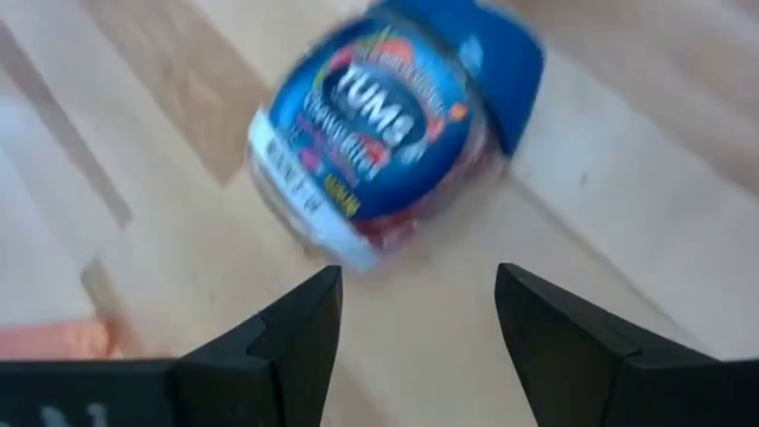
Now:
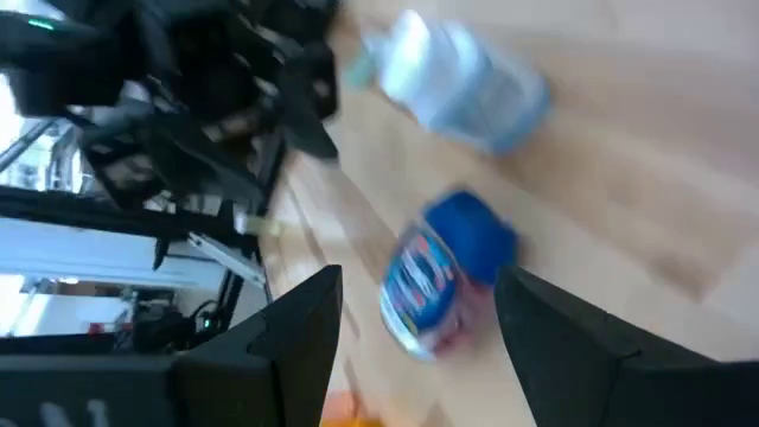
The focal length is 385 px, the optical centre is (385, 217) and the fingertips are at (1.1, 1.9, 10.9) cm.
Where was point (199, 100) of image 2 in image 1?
out of view
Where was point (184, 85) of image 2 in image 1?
out of view
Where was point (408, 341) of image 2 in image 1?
[329, 225]
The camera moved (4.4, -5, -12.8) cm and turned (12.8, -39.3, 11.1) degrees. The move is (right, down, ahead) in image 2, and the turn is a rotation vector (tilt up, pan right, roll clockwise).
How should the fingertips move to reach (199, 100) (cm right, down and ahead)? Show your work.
In image 1: out of view, so can't triangulate
Depth ~ 25.6 cm
Right of the camera ~ -12.5 cm
Down from the camera ~ -7.9 cm
Offset = (right, down, depth) - fingertips = (-12.5, -7.9, 25.6) - (1.1, 1.9, 10.9) = (-13.6, -9.8, 14.7) cm
Would the fingertips close on that exact spot? no
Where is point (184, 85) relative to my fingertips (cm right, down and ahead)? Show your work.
In image 1: out of view, so can't triangulate
Depth ~ 25.2 cm
Right of the camera ~ -13.3 cm
Down from the camera ~ -8.7 cm
Offset = (right, down, depth) - fingertips = (-13.3, -8.7, 25.2) - (1.1, 1.9, 10.9) = (-14.4, -10.6, 14.3) cm
Would the fingertips close on that exact spot? no
